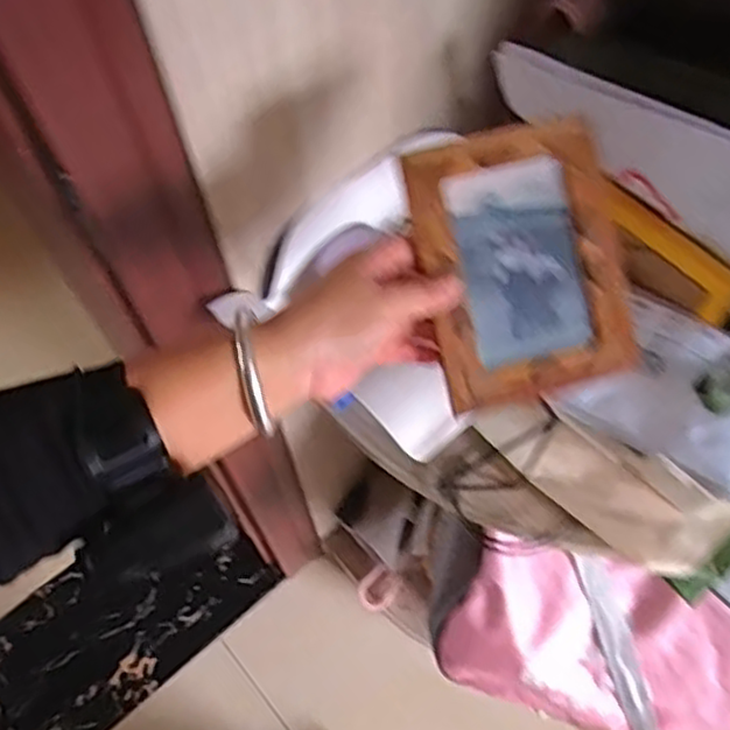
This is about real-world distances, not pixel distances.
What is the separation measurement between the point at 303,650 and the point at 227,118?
3.236 ft

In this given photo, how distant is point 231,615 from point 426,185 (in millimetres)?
1063

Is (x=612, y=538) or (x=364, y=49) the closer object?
(x=364, y=49)

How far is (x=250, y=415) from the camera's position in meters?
0.39

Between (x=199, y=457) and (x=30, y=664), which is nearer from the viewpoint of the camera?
(x=199, y=457)

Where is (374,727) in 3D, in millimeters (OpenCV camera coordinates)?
(16, 595, 1232)

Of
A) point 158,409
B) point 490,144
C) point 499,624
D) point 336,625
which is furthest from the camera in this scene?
point 336,625

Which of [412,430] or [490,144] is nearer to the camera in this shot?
[490,144]

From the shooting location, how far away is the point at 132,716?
1225 mm

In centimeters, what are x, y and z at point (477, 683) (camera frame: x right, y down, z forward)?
(11.6, 32.9, 77.4)

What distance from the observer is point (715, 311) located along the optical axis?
592 mm

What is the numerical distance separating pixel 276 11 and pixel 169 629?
110.6cm

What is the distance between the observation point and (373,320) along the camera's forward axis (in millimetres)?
389

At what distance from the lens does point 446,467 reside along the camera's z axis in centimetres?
65.1

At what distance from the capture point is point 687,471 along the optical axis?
57.0 centimetres

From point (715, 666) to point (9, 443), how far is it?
26.75 inches

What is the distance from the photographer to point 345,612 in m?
1.26

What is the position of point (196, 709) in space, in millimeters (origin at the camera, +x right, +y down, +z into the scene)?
(-277, 567, 1232)

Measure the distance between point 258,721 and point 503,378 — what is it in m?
1.00

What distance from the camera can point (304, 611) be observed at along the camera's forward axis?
50.48 inches

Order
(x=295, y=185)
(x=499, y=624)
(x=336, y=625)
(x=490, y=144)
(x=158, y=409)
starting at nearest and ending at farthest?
(x=158, y=409), (x=490, y=144), (x=295, y=185), (x=499, y=624), (x=336, y=625)

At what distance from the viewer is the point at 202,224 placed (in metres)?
0.57

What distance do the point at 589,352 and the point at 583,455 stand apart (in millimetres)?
223
